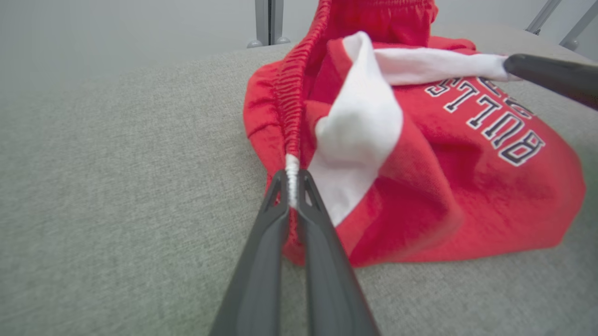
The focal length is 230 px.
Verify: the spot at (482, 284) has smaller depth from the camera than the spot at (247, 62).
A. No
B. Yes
B. Yes

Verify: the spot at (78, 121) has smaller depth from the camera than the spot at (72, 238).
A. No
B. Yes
A. No

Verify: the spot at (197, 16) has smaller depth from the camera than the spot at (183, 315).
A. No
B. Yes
A. No

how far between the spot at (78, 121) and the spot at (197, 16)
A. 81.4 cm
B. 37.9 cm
B. 37.9 cm

